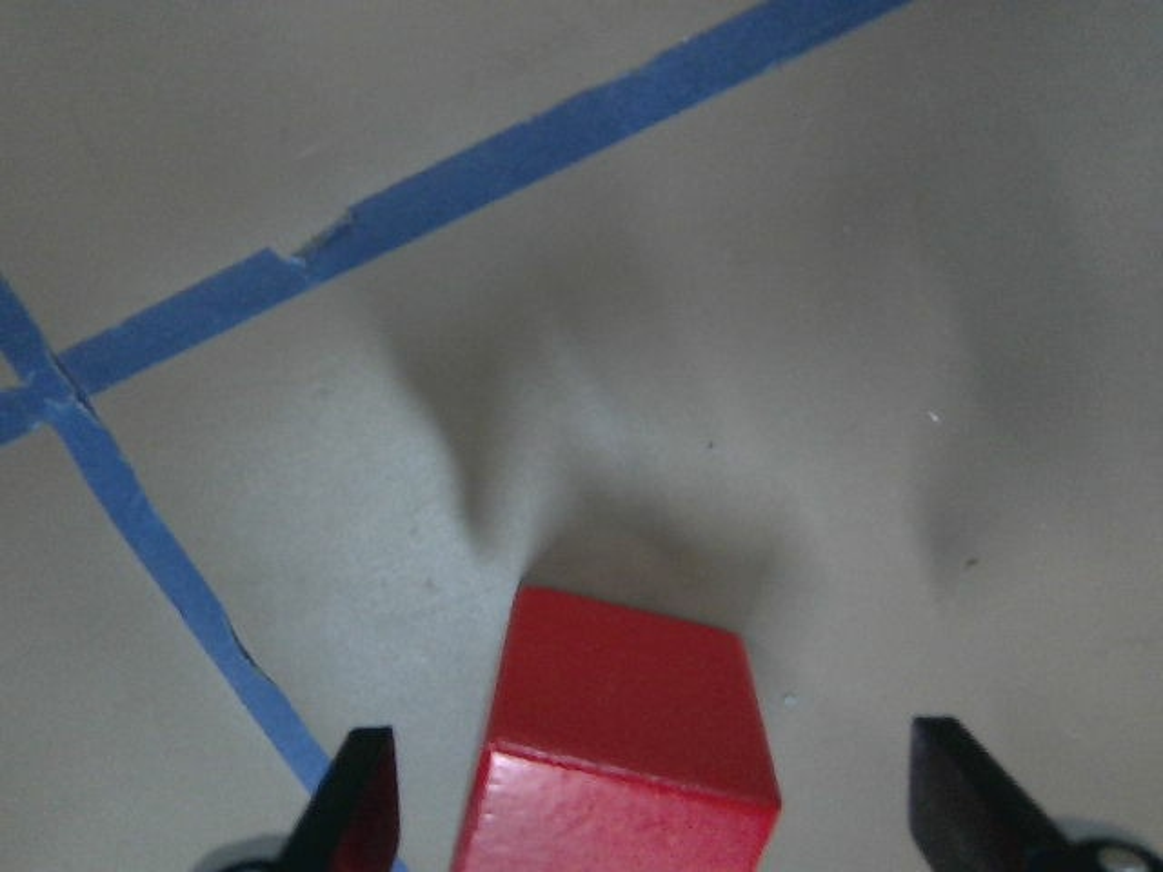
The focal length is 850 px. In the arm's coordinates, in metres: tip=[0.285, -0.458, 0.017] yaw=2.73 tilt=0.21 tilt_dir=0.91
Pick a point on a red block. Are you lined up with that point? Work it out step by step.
Red block: at (627, 762)
Where the gripper would land: (647, 740)
Offset right in the picture ≈ -0.003 m
Offset up in the picture ≈ 0.010 m (measured in the arm's xy plane; from this camera angle, the point appears below the landing spot)
Picture right, in the arm's axes = (cos(yaw), sin(yaw)) = (cos(2.73), sin(2.73)) = (-0.916, 0.400)
Picture up, in the arm's axes = (-sin(yaw), cos(yaw)) = (-0.400, -0.916)
Move = offset right × picture right + offset up × picture up = -0.003 × (-0.916, 0.400) + 0.010 × (-0.400, -0.916) = (-0.001, -0.010) m
Target = tip + move = (0.285, -0.458) + (-0.001, -0.010) = (0.284, -0.468) m
Length of the move = √((-0.001)² + (-0.010)²) = 0.010 m
Lined up (within 0.02 m)? 0.010 < 0.02, so yes
